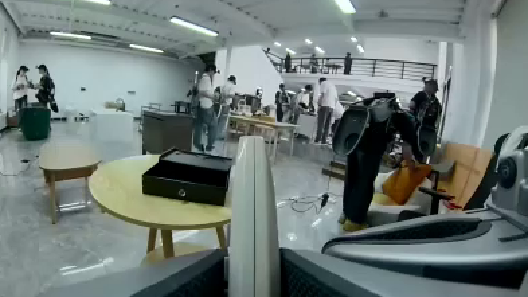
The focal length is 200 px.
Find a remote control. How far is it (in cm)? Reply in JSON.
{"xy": [254, 254], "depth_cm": 8.9}
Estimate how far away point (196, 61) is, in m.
5.55
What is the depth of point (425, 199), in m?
1.80
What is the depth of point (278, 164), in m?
4.05
